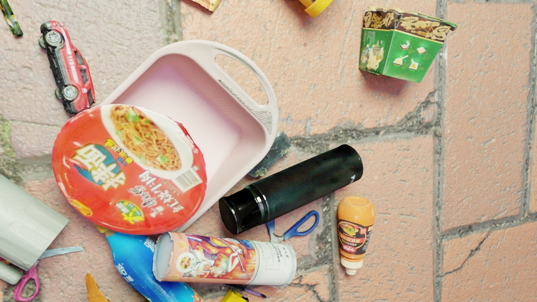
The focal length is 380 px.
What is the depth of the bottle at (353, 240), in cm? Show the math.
Opposite edges: (355, 196), (355, 274)
Physical span across the view ~ 14.3 cm
Span in pixels = 274 - 196 = 78 px
Distance = focal length * physical span / span in pixels = 380 * 14.3 / 78 = 69.7 cm
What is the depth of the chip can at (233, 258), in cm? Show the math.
Opposite edges: (153, 256), (296, 263)
Physical span across the view ~ 21.8 cm
Span in pixels = sqrt((296 - 153)**2 + (263 - 256)**2) = 143 px
Distance = focal length * physical span / span in pixels = 380 * 21.8 / 143 = 57.9 cm
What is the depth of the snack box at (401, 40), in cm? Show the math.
Opposite edges: (365, 11), (456, 28)
Physical span across the view ~ 15.6 cm
Span in pixels = sqrt((456 - 365)**2 + (28 - 11)**2) = 93 px
Distance = focal length * physical span / span in pixels = 380 * 15.6 / 93 = 63.7 cm
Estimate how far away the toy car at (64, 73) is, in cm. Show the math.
Opposite edges: (52, 21), (81, 111)
Physical span across the view ~ 12.6 cm
Span in pixels = sqrt((81 - 52)**2 + (111 - 21)**2) = 95 px
Distance = focal length * physical span / span in pixels = 380 * 12.6 / 95 = 50.4 cm
